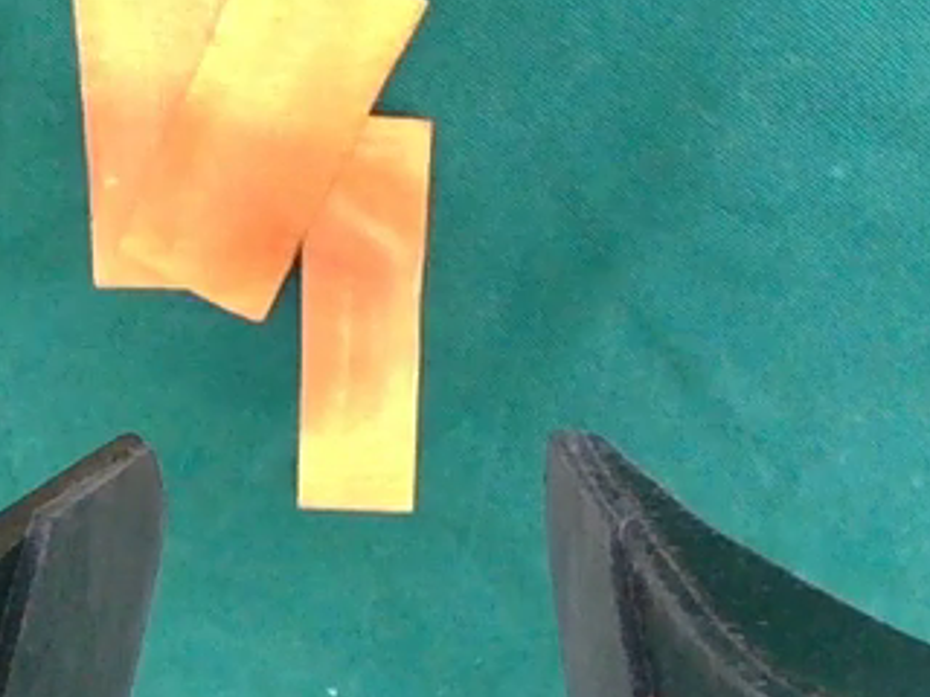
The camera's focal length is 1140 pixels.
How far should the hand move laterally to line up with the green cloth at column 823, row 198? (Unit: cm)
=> For the green cloth at column 823, row 198: 7.0 centimeters right.
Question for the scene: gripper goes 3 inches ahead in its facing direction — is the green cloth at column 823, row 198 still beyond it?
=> No
